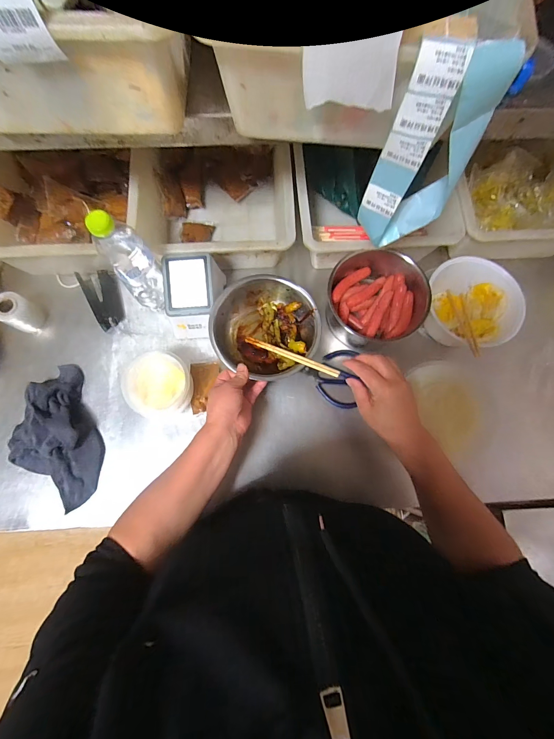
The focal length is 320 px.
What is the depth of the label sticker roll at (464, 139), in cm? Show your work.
Edge pixels: (489, 40), (375, 246)
Actual span ≈ 24.7 cm
Apparent span = √((489 − 375)² + (246 − 40)²) = 235 px
Depth = focal length × actual span / apparent span = 320 × 24.7 / 235 = 33.6 cm
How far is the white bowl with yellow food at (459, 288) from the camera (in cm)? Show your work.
Edge pixels: (431, 306), (526, 306)
Actual span ≈ 17.6 cm
Apparent span = 526 − 431 = 95 px
Depth = focal length × actual span / apparent span = 320 × 17.6 / 95 = 59.3 cm
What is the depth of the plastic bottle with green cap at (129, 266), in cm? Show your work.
Edge pixels: (89, 210), (163, 310)
Actual span ≈ 20.2 cm
Apparent span = √((163 − 89)² + (310 − 210)²) = 124 px
Depth = focal length × actual span / apparent span = 320 × 20.2 / 124 = 52.1 cm
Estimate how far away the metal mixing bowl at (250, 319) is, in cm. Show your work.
Edge pixels: (208, 327), (321, 327)
Actual span ≈ 19.9 cm
Apparent span = 321 − 208 = 113 px
Depth = focal length × actual span / apparent span = 320 × 19.9 / 113 = 56.4 cm
